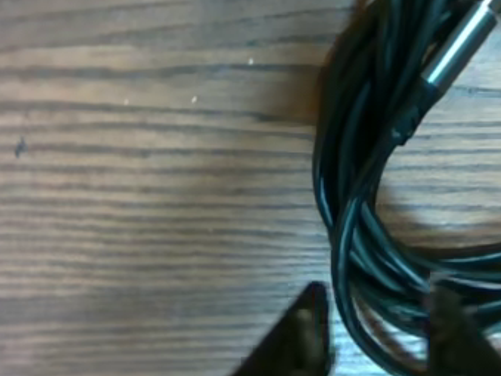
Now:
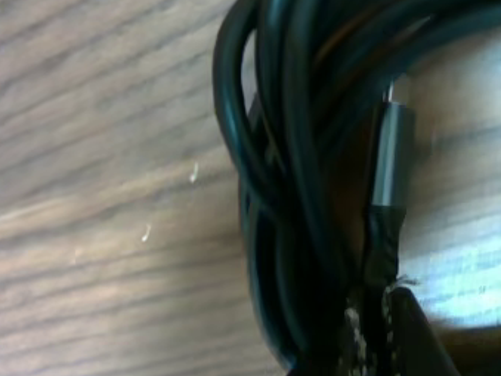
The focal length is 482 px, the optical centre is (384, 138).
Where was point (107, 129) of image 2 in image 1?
[192, 3]
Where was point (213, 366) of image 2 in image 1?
[216, 218]
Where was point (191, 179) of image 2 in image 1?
[249, 63]
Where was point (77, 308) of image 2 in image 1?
[115, 142]
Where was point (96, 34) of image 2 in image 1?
out of view
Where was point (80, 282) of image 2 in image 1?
[125, 121]
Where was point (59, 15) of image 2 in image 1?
out of view
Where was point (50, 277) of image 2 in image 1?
[100, 110]
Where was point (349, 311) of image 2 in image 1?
on the gripper
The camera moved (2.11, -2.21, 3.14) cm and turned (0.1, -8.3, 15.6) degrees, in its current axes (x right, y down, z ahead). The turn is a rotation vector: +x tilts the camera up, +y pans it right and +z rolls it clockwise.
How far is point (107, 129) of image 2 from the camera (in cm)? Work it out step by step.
In image 1: (192, 3)
Lens distortion: small
With the camera's turn undone = (192, 3) rotated by (-0.1, 8.3, -15.6) degrees = (241, 55)
Shift in x = 241 - 107 = 134 px
Pixels from centre = 241 - 384 = -143 px
Depth = (focal length * move right - pixels from centre * move ahead) / shift = (482 * 2.11 - (-143) * 3.14) / 134 = (1017.02 - (-449.02)) / 134 = 1466.04 / 134 = 10.9 cm
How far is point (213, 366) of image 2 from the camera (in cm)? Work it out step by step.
In image 1: (216, 218)
Lens distortion: small
With the camera's turn undone = (216, 218) rotated by (-0.1, 8.3, -15.6) degrees = (317, 248)
Shift in y = 248 - 366 = -118 px
Pixels from centre = 248 - 138 = 110 px
Depth = (focal length * move down - pixels from centre * move ahead) / shift = (482 * (-2.21) - 110 * 3.14) / (-118) = (-1065.22 - 345.4) / (-118) = -1410.62 / (-118) = 12.0 cm
